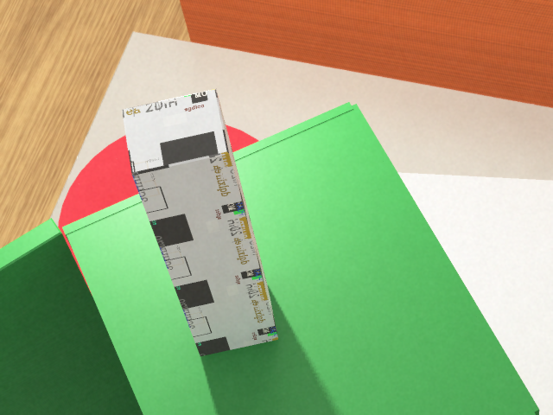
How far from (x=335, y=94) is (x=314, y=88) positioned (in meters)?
0.021

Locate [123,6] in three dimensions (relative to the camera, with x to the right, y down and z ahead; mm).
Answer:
(-240, -314, 2285)

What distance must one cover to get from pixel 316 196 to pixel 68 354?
0.230 m

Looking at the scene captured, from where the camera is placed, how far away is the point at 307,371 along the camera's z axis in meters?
0.833

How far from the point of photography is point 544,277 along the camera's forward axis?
120.1cm

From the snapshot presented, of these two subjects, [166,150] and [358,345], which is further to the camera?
[358,345]

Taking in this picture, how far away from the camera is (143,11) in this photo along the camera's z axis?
7.463 feet

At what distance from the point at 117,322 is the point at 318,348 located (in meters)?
0.122

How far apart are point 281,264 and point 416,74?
2.214 ft

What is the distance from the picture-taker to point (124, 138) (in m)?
1.297

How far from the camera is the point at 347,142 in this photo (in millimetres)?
911

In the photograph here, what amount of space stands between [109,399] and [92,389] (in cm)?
2.8

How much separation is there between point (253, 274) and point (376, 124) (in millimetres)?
544

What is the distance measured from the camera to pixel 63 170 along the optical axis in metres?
2.136

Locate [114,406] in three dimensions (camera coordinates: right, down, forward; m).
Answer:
(-0.122, 0.150, 1.099)

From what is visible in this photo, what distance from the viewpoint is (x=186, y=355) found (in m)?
0.847

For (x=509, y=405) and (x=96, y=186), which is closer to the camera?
(x=509, y=405)

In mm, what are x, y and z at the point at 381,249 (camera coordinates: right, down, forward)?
(62, 25, 869)

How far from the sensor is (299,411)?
82.1 cm

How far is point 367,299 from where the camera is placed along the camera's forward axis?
0.852 m

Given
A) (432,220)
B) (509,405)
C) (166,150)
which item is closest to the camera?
(166,150)

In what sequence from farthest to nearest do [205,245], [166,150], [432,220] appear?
[432,220] → [205,245] → [166,150]

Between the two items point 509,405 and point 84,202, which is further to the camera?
point 84,202
